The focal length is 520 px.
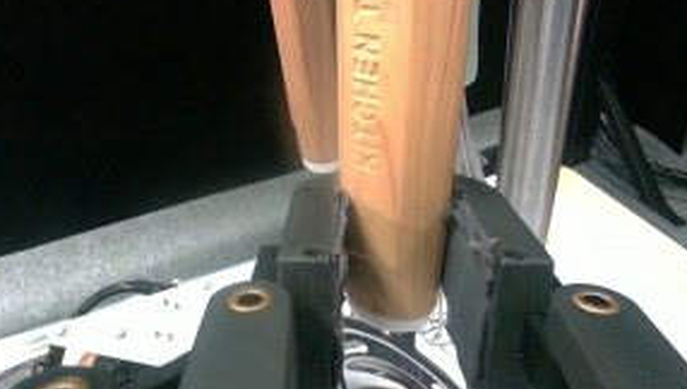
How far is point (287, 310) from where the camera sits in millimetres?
70

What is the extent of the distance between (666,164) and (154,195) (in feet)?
4.782

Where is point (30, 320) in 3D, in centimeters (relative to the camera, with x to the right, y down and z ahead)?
(-80.7, 32.5, 133.2)

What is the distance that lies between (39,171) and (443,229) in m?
1.201

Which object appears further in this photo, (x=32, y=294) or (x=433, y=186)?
(x=32, y=294)

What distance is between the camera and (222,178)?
4.252ft

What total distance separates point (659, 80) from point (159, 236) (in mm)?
1464

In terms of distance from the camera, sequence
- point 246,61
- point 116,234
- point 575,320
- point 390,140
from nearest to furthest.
1. point 575,320
2. point 390,140
3. point 246,61
4. point 116,234

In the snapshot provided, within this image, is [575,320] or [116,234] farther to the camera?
[116,234]

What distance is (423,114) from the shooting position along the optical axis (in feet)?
0.284

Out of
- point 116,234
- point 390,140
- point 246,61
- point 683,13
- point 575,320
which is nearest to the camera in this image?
point 575,320

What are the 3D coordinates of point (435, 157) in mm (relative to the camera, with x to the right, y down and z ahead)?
(16, -6, 90)

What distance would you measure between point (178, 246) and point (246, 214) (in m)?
0.213

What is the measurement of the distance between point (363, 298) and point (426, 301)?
0.012 meters

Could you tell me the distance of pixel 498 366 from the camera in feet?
0.265

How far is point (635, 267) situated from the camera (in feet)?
1.523

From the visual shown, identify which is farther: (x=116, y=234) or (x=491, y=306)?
(x=116, y=234)

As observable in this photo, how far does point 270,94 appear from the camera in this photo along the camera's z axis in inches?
47.64

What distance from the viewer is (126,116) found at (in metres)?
1.104

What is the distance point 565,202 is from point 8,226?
3.867 feet

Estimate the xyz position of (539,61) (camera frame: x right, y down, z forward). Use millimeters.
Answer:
(51, -35, 137)

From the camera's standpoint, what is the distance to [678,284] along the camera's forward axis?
1.490ft

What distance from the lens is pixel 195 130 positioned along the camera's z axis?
1189 mm
